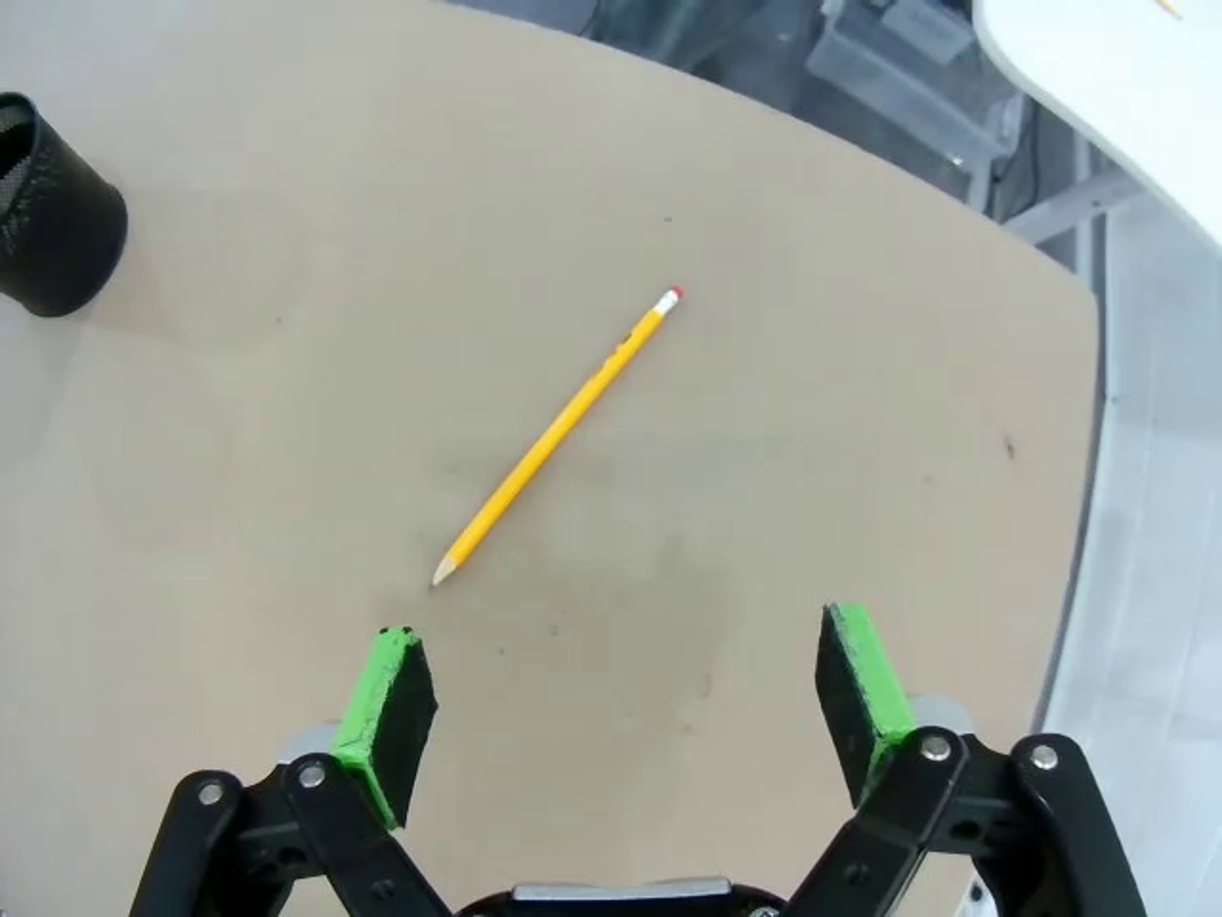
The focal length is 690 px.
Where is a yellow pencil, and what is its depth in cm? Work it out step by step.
Position in the image: (652, 319)
Edge pixels: (432, 583), (677, 288)
Span in the image = √((677 - 432)² + (583 - 288)²) = 383 px
Physical span ≈ 17.9 cm
Distance from the camera = focal length · physical span / span in the image = 690 · 17.9 / 383 = 32.2 cm
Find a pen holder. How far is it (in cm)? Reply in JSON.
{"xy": [62, 214], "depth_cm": 22.3}
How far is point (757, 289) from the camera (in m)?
0.34
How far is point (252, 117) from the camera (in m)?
0.29
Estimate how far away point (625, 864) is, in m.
0.30
